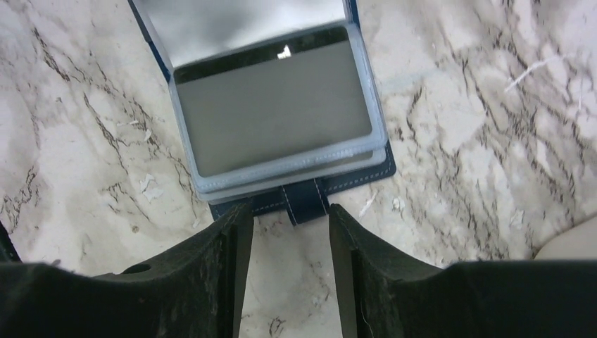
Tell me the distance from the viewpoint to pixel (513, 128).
16.4 centimeters
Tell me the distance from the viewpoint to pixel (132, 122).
16.5 centimeters
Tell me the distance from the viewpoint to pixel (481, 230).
17.2 centimeters
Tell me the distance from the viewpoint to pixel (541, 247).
17.3 centimeters
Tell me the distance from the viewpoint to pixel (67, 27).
15.8 centimeters
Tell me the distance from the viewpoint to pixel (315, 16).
15.7 centimeters
